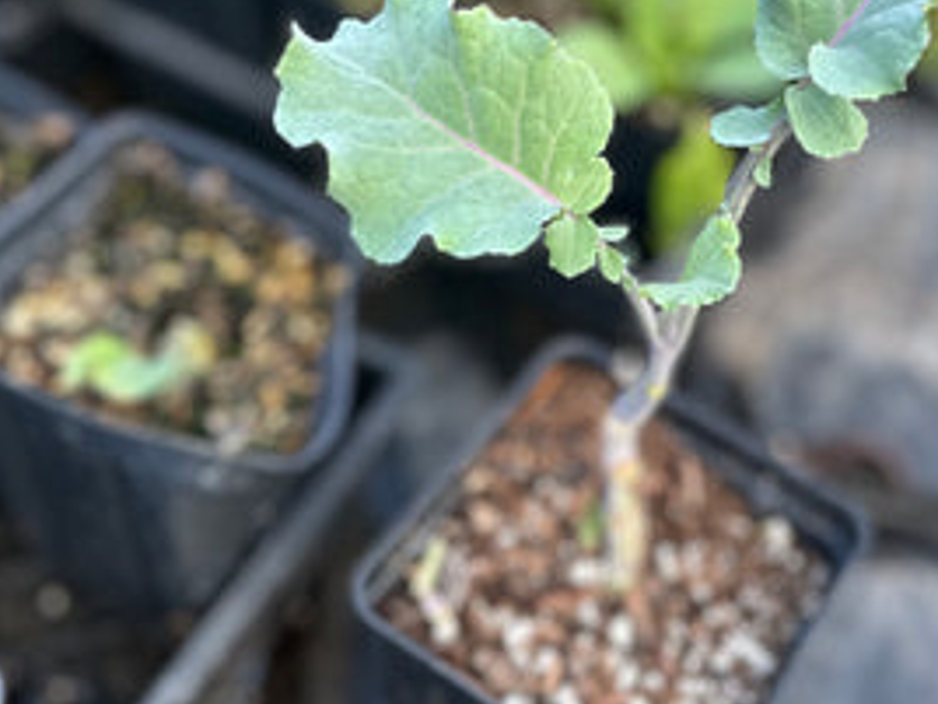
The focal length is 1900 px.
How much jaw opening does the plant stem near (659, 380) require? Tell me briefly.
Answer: Approximately 0.2 inches.
